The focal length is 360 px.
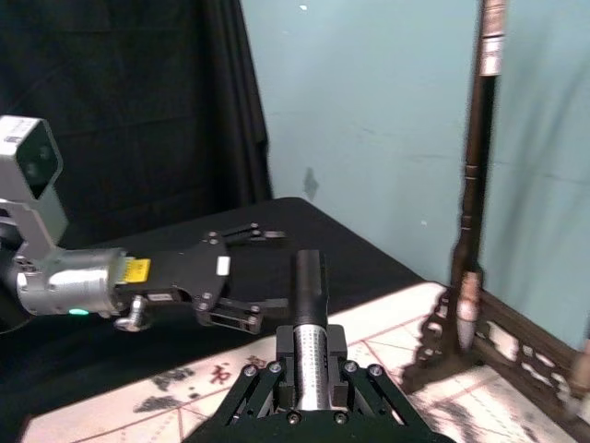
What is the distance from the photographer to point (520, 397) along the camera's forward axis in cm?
31.7

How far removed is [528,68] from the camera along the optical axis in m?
0.314

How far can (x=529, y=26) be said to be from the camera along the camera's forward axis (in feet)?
1.006

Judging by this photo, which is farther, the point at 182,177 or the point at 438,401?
the point at 182,177

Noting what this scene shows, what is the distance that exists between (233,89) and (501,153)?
0.708 m

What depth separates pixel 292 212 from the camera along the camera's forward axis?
0.763 meters

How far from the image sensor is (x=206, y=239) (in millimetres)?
345

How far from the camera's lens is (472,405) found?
0.315 meters

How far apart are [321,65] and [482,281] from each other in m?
0.477

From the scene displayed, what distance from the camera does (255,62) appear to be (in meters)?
0.898

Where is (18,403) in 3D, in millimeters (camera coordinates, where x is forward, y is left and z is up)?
(377, 287, -191)

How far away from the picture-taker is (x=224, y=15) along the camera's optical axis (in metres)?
0.853

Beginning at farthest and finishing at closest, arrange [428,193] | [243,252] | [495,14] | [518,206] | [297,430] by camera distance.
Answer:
[243,252] → [428,193] → [518,206] → [495,14] → [297,430]

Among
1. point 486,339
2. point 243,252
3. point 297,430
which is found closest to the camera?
point 297,430

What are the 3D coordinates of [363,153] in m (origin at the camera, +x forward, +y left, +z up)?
(0.574, -0.112, 0.107)

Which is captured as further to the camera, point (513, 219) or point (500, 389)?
point (513, 219)

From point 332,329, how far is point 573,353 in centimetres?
17.2

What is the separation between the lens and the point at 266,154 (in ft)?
3.277

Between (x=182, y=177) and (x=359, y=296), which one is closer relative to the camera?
(x=359, y=296)

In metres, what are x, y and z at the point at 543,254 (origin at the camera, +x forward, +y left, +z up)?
(0.340, -0.237, -0.031)

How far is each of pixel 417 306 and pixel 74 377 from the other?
40.3cm

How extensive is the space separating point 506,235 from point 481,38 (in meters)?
0.232

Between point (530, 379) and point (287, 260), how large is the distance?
1.224ft
